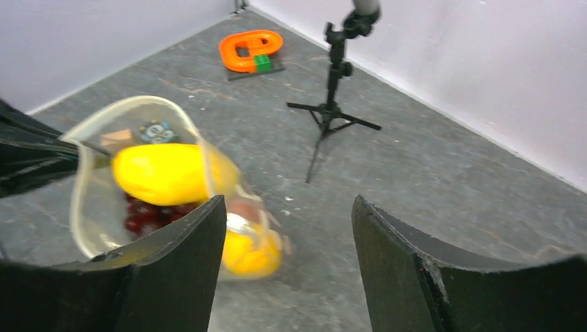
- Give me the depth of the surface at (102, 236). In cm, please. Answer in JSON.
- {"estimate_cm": 26.3}
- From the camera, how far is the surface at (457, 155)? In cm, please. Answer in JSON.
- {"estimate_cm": 53.5}
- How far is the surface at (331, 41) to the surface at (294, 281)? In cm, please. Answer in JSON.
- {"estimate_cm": 32.9}
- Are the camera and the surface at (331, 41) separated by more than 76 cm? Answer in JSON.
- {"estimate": false}
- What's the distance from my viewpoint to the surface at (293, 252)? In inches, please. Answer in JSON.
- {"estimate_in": 17.0}
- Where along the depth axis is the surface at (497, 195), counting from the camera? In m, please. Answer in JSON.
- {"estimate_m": 0.487}
